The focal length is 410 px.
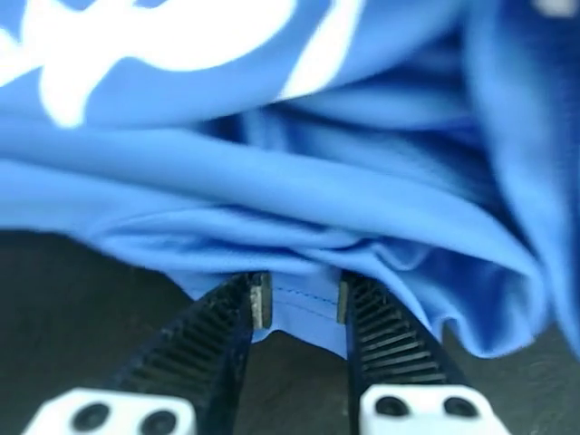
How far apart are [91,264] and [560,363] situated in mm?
175

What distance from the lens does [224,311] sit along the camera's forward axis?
107 millimetres

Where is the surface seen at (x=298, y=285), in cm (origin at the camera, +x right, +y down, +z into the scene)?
(0.4, 2.3, 13.0)

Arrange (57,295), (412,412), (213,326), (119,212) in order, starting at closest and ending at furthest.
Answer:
(412,412) < (213,326) < (119,212) < (57,295)

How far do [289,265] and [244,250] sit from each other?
0.01 meters

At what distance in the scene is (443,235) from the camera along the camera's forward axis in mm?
112

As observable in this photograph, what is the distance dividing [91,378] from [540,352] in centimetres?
17.1

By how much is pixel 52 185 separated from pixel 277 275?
7.2 centimetres

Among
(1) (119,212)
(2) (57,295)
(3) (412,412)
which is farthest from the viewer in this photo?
(2) (57,295)

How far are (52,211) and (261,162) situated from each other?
0.07 meters

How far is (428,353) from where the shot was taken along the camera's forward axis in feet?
0.30

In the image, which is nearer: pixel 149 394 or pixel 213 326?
pixel 149 394

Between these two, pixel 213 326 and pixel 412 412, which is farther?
pixel 213 326

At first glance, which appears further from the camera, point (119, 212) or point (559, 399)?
point (559, 399)

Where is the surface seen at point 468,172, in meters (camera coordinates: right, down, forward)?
(0.051, -0.011, 0.116)

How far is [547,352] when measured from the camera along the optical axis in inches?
5.99

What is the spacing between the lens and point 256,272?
123 mm

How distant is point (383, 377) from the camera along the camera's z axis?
0.09 metres

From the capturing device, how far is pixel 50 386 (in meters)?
0.16

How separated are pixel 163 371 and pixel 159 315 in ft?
0.22

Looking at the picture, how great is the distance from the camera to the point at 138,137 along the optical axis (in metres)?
0.11

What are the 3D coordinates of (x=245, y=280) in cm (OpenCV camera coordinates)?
(-1.2, 2.0, 12.0)

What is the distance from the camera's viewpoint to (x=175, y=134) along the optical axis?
112 millimetres
